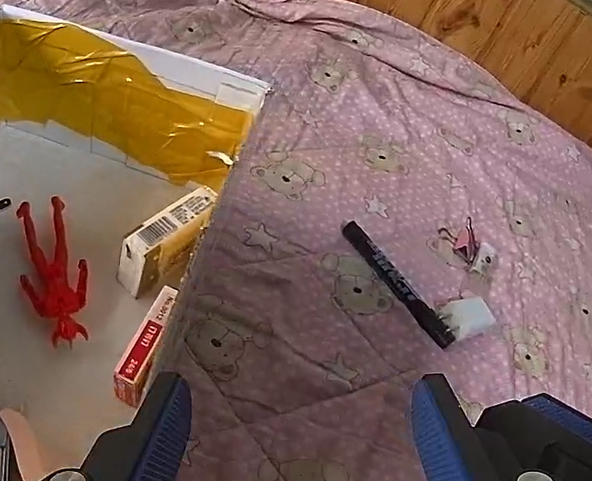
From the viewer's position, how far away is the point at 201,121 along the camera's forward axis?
14.48 inches

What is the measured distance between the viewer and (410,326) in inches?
15.95

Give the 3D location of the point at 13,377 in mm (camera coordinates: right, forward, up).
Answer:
(-175, 275, -84)

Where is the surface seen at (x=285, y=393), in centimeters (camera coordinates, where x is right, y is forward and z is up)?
(-0.7, 33.1, -10.2)

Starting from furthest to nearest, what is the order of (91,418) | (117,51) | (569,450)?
(117,51), (91,418), (569,450)

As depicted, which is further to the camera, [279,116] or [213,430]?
[279,116]

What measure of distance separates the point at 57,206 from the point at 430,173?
385 mm

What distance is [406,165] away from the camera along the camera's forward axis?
1.793ft

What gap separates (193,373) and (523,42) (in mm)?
598

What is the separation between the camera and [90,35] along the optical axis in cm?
32.2

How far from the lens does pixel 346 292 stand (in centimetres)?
40.8

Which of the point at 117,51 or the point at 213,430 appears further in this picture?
the point at 117,51

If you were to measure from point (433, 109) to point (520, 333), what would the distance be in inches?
12.48

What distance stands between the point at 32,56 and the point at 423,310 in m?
0.374

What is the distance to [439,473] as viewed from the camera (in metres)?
0.094

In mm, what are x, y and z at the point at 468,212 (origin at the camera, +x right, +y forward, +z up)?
(184, 529, 31)

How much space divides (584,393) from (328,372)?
266mm

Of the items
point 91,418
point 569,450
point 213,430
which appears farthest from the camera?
point 213,430

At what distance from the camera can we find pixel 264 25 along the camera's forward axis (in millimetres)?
630

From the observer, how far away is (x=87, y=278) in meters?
0.322

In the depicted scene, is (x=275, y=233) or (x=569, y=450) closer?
(x=569, y=450)

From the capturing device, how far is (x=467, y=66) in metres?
0.652

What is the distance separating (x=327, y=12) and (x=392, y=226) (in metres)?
0.329
